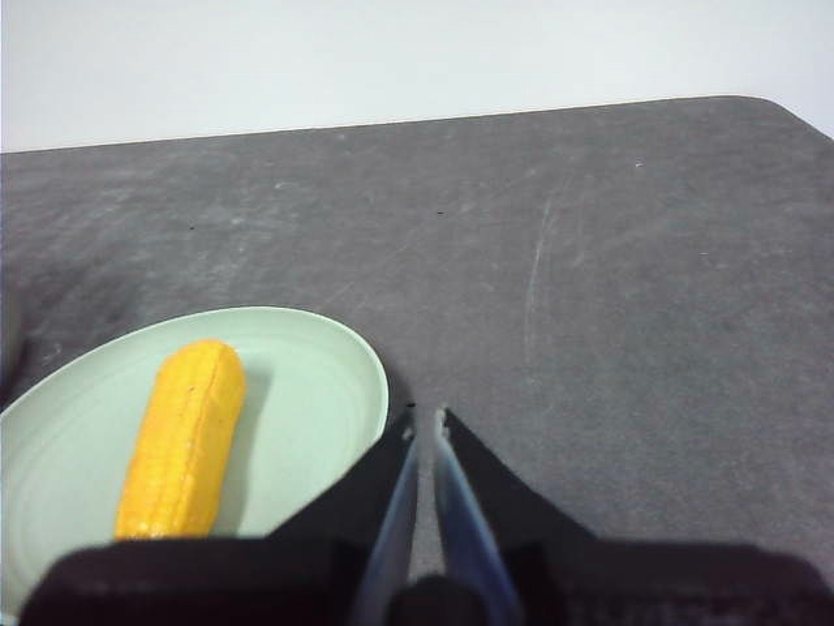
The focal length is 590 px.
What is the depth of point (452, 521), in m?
0.103
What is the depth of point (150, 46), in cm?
71.7
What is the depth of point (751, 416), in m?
0.285
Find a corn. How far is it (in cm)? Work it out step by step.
Position in the image: (177, 466)
Endpoints: (140, 432), (227, 454)
Size in the image = √((227 − 140)² + (454 − 432)²) = 90 px
Physical size ≈ 3.8 cm
Depth = focal length × physical size ÷ size in the image = 590 × 3.8 ÷ 90 = 24.9 cm
